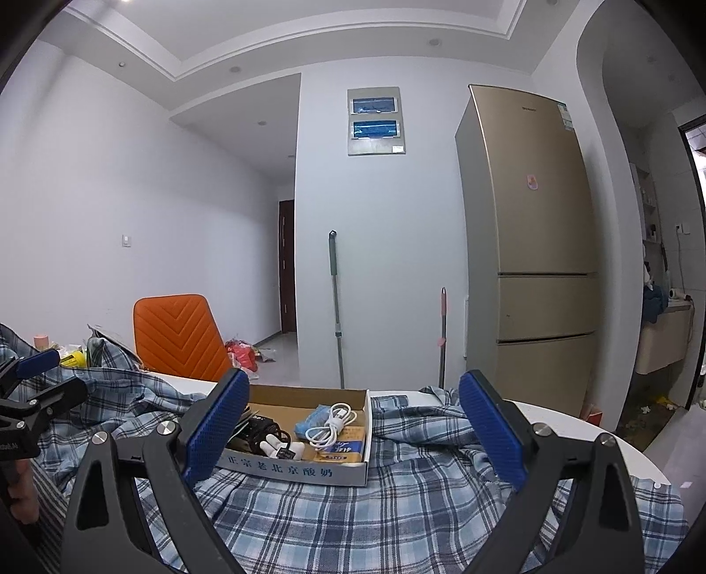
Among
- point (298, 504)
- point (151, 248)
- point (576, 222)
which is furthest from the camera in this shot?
point (151, 248)

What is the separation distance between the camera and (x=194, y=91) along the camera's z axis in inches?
56.80

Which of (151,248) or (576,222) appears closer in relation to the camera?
(576,222)

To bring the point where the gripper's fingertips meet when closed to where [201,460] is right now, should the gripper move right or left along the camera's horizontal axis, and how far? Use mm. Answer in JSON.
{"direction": "left", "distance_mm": 51}

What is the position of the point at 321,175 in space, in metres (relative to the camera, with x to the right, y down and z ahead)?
(-0.174, -0.687, 1.453)

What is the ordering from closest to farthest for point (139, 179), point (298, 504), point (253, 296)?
1. point (298, 504)
2. point (139, 179)
3. point (253, 296)

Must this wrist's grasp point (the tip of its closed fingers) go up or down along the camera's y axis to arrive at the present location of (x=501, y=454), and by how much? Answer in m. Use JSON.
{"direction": "down", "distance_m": 0.019}

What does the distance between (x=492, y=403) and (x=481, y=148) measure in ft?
3.688

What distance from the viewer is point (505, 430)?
7.3 cm

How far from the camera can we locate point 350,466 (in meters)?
0.244

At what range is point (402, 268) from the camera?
1422mm

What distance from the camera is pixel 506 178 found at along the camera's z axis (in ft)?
2.739

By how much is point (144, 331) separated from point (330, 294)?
973 millimetres

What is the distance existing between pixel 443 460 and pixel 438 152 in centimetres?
151.0

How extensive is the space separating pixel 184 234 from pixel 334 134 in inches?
65.42

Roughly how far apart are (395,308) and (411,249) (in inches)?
12.86

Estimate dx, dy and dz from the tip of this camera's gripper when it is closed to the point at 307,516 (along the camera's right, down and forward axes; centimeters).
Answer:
(-4.4, 18.2, 6.9)

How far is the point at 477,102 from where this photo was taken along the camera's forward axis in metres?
0.817

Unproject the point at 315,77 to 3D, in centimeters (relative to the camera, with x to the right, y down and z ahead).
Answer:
(-24.8, -147.7, 140.0)

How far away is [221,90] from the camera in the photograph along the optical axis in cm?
150.9

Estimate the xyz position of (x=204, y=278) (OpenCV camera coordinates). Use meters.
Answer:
(-1.497, -0.169, 2.481)

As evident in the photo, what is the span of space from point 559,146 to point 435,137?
74.4 centimetres

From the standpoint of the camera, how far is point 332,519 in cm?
19.5

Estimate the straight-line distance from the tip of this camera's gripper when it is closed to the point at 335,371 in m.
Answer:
1.445

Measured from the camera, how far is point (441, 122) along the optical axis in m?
1.313

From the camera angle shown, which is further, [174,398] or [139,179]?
[139,179]
